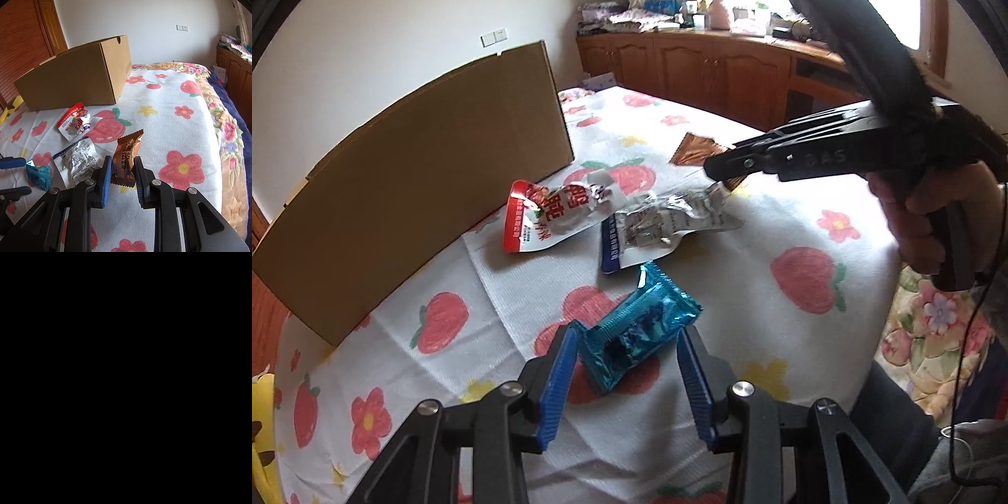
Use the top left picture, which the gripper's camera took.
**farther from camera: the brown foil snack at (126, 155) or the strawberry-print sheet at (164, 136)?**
strawberry-print sheet

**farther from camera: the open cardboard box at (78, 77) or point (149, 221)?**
open cardboard box at (78, 77)

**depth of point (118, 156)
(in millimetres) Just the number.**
114

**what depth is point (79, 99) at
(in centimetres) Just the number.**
23.6

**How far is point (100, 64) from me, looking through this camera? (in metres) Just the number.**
0.174

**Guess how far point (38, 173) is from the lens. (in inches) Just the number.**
4.8

